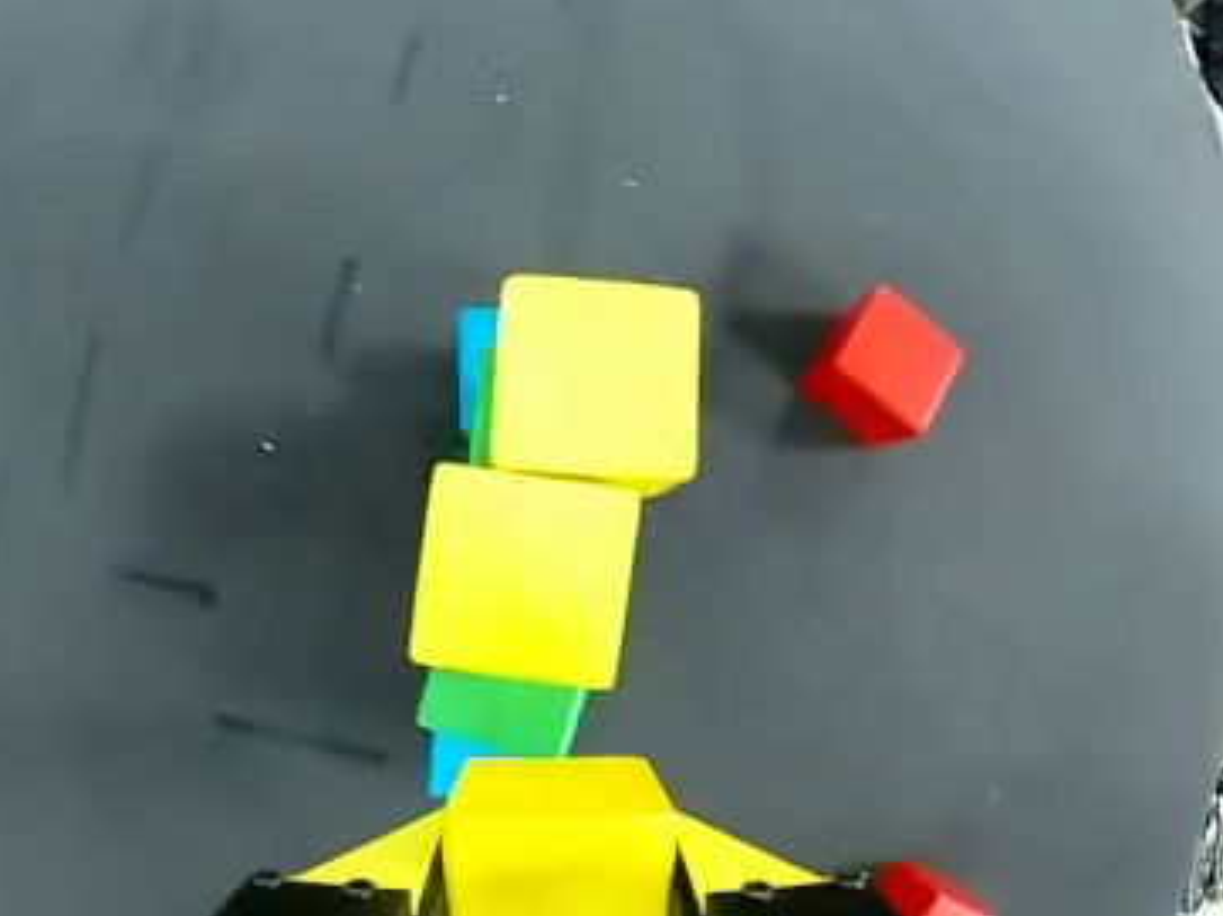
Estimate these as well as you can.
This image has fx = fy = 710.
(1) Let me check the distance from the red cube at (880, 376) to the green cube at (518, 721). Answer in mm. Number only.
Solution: 123
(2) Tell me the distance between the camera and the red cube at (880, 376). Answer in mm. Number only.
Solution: 165
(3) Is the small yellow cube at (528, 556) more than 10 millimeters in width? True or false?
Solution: true
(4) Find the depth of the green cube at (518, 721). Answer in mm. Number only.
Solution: 131
